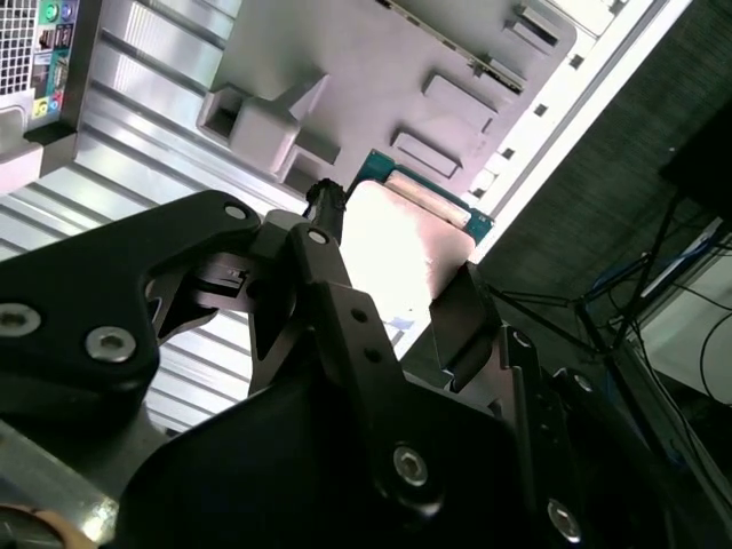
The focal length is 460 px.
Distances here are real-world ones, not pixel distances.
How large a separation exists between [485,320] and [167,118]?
34.3 centimetres

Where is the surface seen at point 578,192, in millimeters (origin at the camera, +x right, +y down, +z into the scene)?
(581, -213, 1227)

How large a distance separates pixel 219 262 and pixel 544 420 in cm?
7.6

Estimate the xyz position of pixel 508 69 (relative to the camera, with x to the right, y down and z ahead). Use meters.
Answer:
(0.104, -0.146, 0.326)

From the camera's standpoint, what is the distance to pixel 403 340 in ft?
1.542

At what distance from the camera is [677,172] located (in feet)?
3.787

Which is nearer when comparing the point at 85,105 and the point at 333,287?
the point at 333,287

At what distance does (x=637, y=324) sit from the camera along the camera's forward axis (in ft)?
4.207

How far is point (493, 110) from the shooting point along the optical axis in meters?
0.334

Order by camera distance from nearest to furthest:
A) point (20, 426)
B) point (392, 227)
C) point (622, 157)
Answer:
point (20, 426), point (392, 227), point (622, 157)

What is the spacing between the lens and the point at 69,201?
0.417m

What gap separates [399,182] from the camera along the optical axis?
0.447 feet

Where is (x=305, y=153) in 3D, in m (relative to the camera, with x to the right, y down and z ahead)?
(-0.043, -0.086, 0.333)

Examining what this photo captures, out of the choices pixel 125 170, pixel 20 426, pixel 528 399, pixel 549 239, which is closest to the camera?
pixel 20 426

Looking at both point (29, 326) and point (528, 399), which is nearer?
point (29, 326)

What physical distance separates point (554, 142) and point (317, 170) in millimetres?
192

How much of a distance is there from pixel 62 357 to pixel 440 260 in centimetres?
11.1

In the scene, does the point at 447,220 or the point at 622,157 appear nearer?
the point at 447,220

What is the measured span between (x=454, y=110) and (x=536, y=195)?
3.254 feet

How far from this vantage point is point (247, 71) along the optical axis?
0.343 m

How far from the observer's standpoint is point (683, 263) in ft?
3.473

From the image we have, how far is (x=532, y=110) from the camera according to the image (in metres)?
0.347

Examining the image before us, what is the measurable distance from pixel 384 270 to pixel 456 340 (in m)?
0.033
